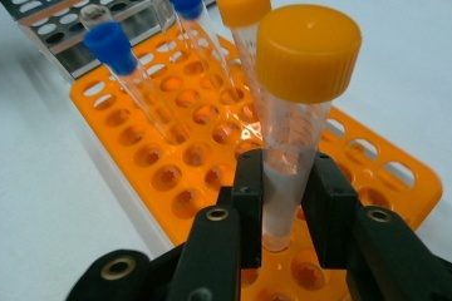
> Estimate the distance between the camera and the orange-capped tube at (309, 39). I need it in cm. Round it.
around 5 centimeters
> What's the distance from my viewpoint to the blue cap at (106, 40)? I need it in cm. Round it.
around 11 centimeters
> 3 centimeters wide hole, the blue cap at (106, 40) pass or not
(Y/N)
Y
